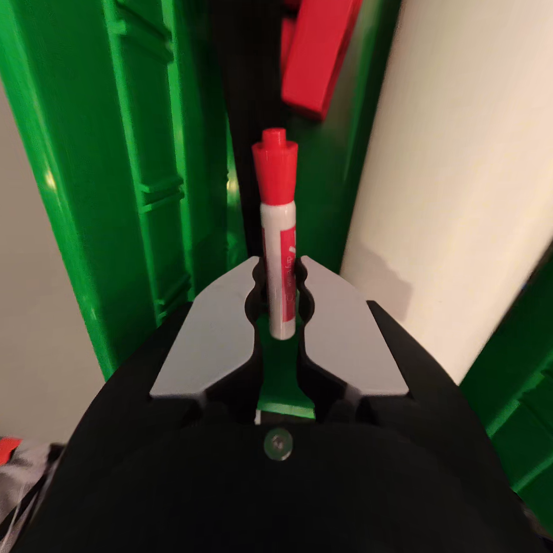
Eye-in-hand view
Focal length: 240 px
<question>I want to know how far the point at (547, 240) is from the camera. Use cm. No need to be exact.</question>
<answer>8 centimetres.</answer>
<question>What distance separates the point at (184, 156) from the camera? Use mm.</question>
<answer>101 millimetres.</answer>
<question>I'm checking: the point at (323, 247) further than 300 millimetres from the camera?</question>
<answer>No.</answer>
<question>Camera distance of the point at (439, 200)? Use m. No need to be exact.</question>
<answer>0.08 metres.</answer>
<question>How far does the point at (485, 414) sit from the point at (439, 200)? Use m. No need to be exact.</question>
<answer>0.16 metres.</answer>
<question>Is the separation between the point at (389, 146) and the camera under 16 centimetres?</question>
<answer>Yes.</answer>
